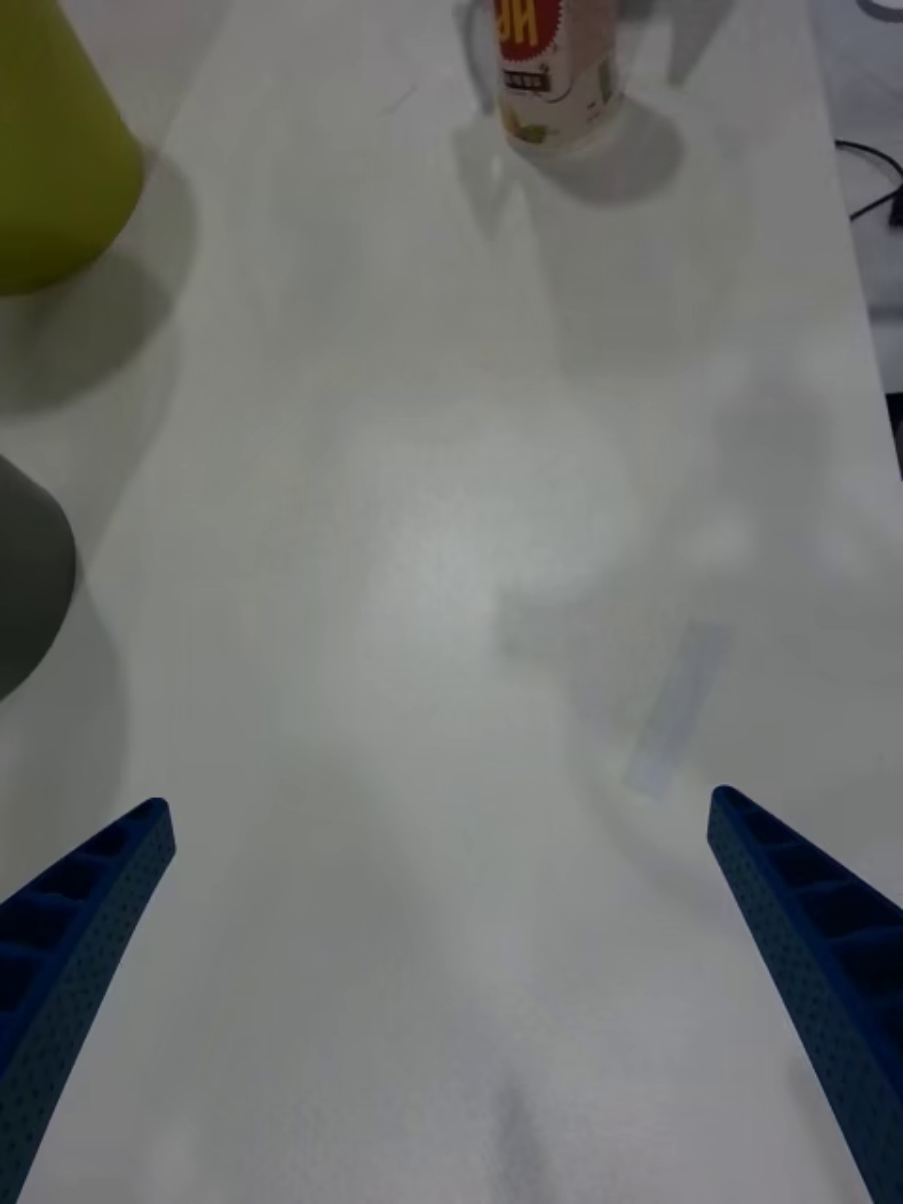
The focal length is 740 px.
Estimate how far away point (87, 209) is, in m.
0.466
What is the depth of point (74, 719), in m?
0.390
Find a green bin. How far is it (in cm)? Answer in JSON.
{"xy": [55, 151], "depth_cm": 43.0}
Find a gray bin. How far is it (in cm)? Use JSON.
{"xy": [29, 563], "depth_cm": 37.8}
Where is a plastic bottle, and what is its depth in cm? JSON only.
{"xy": [552, 70], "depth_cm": 37.1}
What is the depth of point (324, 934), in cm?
32.8
